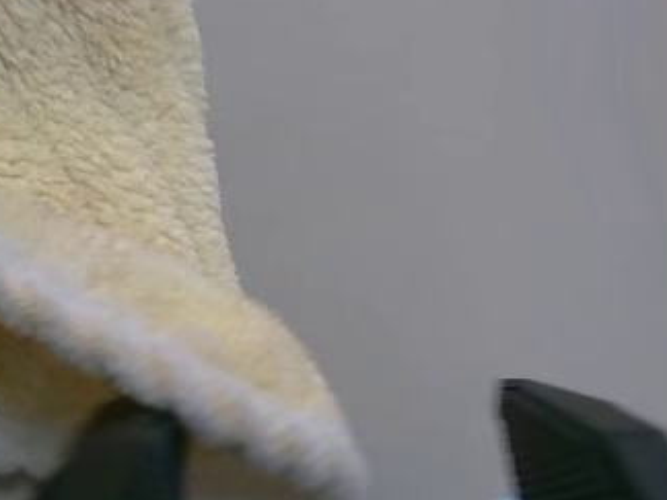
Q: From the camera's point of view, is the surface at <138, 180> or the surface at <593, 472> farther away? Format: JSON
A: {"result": "surface at <138, 180>"}
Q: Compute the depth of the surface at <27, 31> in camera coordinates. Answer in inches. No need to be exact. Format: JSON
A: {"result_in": 4}
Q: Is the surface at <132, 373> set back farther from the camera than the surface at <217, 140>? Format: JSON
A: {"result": false}
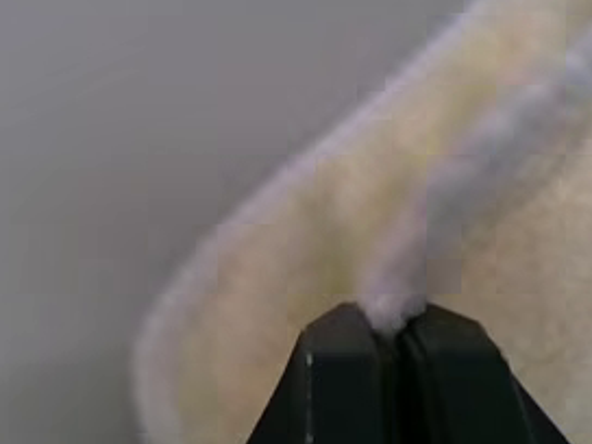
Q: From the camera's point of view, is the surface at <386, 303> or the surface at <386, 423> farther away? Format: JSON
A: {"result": "surface at <386, 303>"}
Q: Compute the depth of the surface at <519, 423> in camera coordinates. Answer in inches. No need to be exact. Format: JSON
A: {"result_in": 3}
